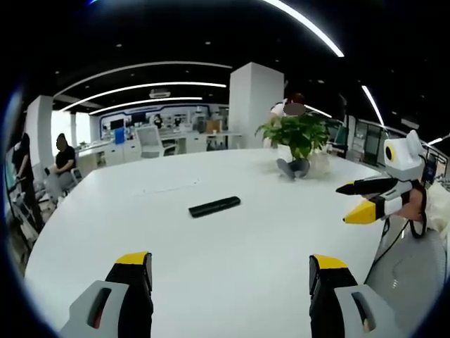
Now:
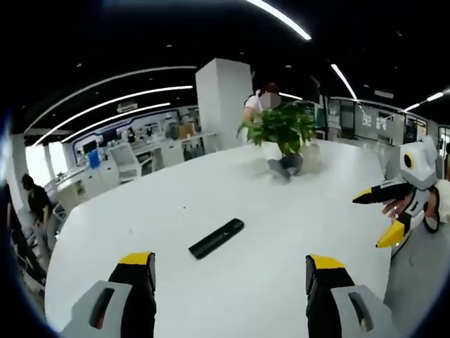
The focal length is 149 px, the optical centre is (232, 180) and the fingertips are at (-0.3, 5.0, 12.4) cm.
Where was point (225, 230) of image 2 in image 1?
[223, 202]
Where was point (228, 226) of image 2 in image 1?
[226, 199]
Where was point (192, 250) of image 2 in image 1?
[191, 210]
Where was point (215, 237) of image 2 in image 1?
[213, 205]
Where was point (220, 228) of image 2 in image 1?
[220, 200]
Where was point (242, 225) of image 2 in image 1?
[238, 202]
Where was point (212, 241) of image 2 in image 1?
[210, 207]
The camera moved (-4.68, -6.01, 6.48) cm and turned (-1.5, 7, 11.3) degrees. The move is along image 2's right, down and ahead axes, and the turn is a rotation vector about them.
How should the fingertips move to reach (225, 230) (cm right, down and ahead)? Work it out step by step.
Same point in image 1: (223, 202)
Lens distortion: small
Corrected for the turn = (223, 202) rotated by (1.5, -7, -11.3) degrees = (209, 201)
Parallax in y = 201 - 230 = -29 px
Pixels from centre = 201 - 180 = 21 px
Depth = (focal length * move down - pixels from centre * move ahead) / parallax = (149 * (-6.01) - 21 * 6.48) / (-29) = (-895.49 - 136.08) / (-29) = -1031.57 / (-29) = 35.6 cm
Right of the camera: about -1.9 cm
Down from the camera: about 12.3 cm
Offset = (right, down, depth) - fingertips = (-1.9, 12.3, 35.6) - (-0.3, 5.0, 12.4) = (-1.6, 7.3, 23.2) cm
Between the fingers? no
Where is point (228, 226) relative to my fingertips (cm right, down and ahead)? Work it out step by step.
Same point in image 1: (226, 199)
Lens distortion: small
Corrected for the turn = (226, 199) rotated by (1.5, -7, -11.3) degrees = (211, 198)
Parallax in y = 198 - 226 = -28 px
Pixels from centre = 198 - 180 = 18 px
Depth = (focal length * move down - pixels from centre * move ahead) / parallax = (149 * (-6.01) - 18 * 6.48) / (-28) = (-895.49 - 116.64) / (-28) = -1012.13 / (-28) = 36.1 cm
Right of the camera: about -1.2 cm
Down from the camera: about 11.4 cm
Offset = (right, down, depth) - fingertips = (-1.2, 11.4, 36.1) - (-0.3, 5.0, 12.4) = (-0.9, 6.4, 23.7) cm
Between the fingers? no
